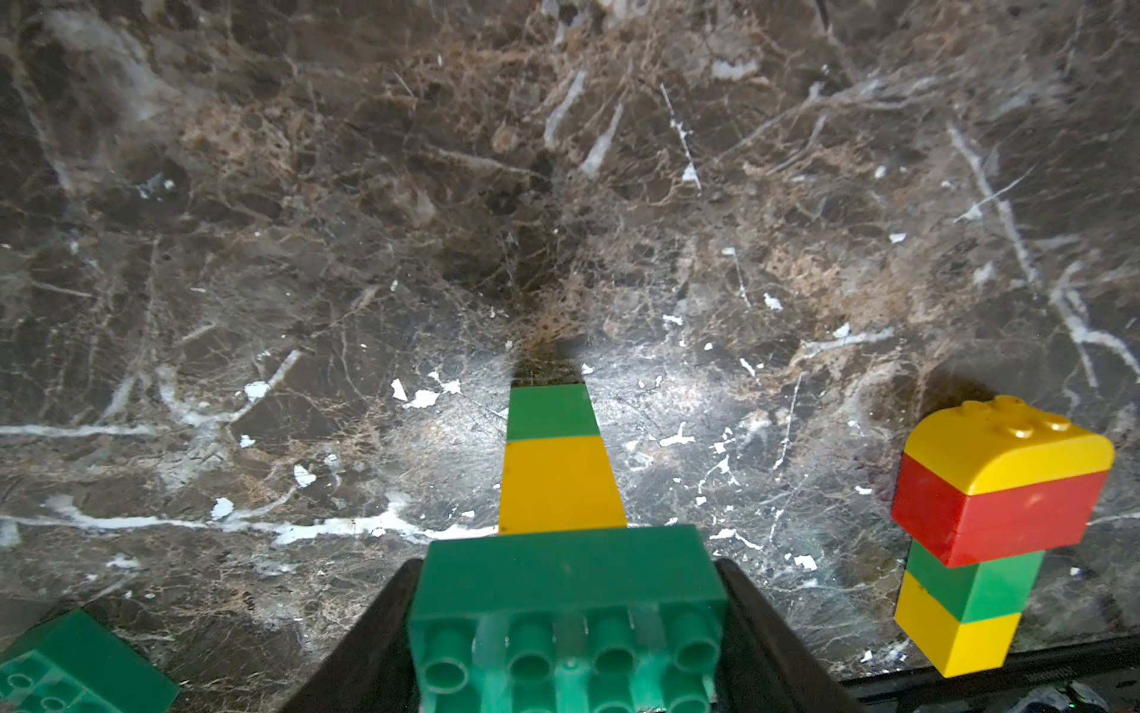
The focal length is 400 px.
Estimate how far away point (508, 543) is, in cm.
9.1
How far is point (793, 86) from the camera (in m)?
0.14
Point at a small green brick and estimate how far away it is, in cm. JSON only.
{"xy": [552, 410], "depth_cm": 14.7}
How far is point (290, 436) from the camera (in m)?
0.16
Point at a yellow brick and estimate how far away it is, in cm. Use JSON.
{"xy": [557, 483], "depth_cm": 11.2}
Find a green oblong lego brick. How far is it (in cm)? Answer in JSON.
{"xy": [567, 580], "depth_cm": 8.2}
